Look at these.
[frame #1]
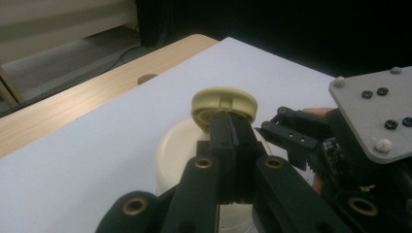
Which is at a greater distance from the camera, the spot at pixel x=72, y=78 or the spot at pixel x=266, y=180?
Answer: The spot at pixel x=72, y=78.
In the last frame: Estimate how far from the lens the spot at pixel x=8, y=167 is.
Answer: Approx. 9 inches.
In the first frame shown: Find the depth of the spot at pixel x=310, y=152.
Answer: Approx. 6 inches.
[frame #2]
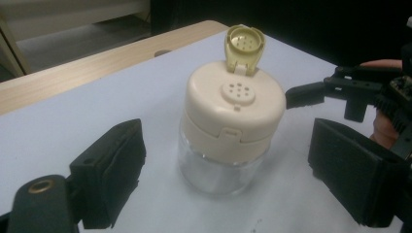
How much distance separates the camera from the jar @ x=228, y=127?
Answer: Approx. 6 inches.
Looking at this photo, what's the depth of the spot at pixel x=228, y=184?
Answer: Approx. 8 inches.
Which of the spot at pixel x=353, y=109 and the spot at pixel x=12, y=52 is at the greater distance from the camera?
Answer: The spot at pixel x=12, y=52.
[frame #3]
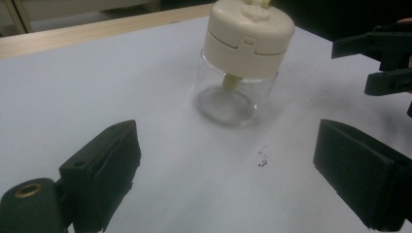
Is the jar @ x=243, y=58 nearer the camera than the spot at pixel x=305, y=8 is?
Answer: Yep.
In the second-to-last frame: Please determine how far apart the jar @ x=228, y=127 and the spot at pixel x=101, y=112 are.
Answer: Approx. 8 inches.
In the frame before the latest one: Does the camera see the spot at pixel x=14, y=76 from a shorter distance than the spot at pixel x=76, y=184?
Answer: Nope.
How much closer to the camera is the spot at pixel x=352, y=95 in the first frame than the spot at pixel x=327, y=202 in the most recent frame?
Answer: 3 inches.
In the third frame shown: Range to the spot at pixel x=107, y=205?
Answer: Approx. 3 inches.
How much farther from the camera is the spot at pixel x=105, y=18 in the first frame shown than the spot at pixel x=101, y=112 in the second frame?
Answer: 46 inches.
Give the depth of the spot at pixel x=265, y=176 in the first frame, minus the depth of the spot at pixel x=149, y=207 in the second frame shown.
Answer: -5 inches.
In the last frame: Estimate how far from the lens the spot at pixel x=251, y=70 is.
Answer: Approx. 7 inches.
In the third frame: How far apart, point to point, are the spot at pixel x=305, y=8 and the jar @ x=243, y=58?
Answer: Approx. 22 inches.
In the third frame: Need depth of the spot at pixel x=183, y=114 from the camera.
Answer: Approx. 10 inches.
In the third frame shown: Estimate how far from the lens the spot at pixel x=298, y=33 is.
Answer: Approx. 20 inches.
